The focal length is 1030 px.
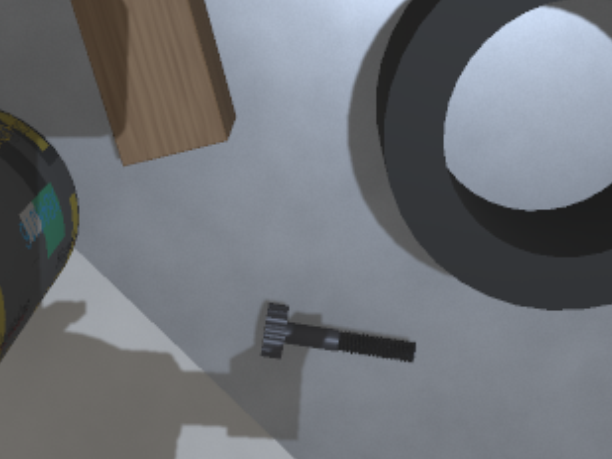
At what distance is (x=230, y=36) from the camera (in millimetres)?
341

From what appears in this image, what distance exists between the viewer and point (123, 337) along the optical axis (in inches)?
14.79

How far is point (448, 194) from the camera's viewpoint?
30.7 centimetres

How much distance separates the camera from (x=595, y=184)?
355 millimetres

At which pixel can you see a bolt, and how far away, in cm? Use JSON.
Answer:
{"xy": [327, 339], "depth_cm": 36.0}

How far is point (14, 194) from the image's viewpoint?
300mm

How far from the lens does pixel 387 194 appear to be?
0.357 meters

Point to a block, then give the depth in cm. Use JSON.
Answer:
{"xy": [157, 64], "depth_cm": 30.7}
